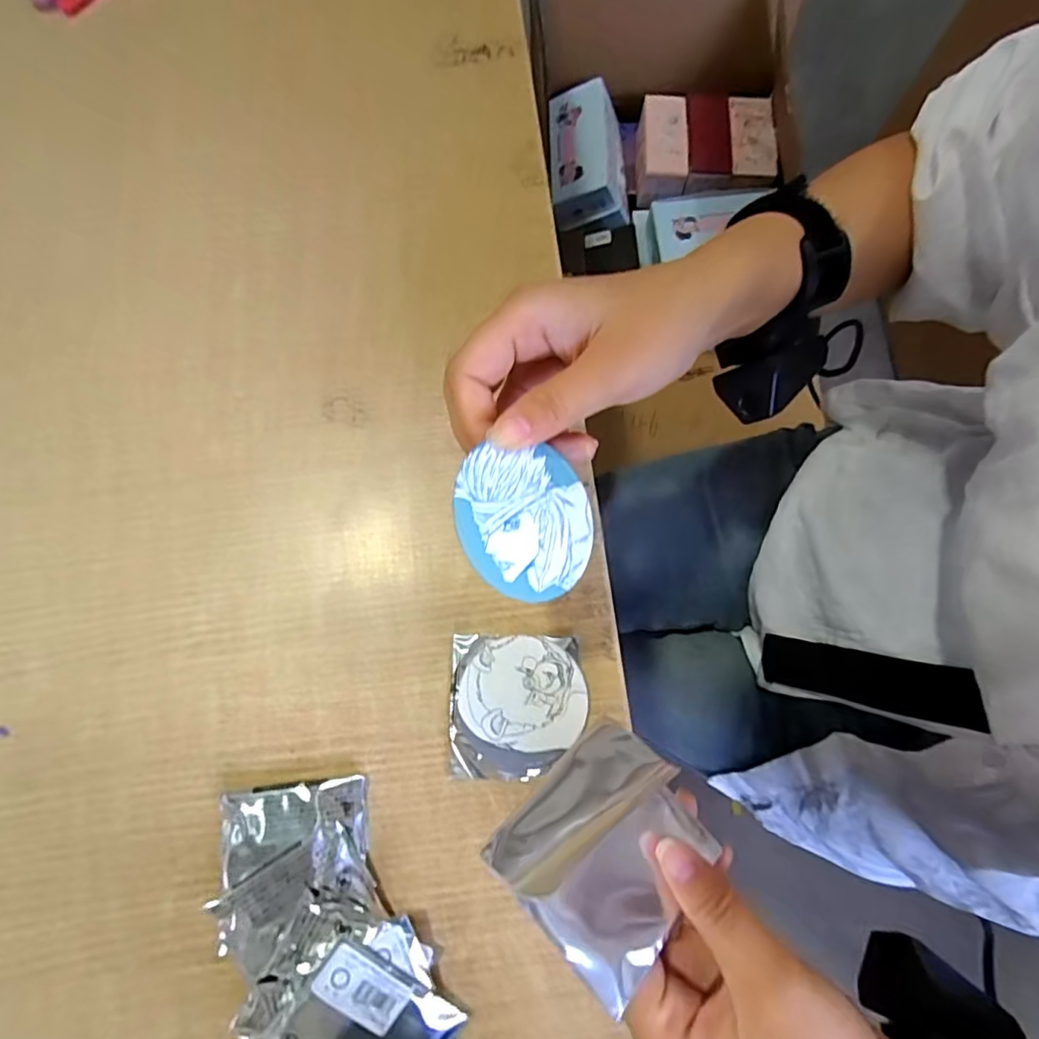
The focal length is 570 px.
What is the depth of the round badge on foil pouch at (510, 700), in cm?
28.3
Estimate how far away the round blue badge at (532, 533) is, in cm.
21.3
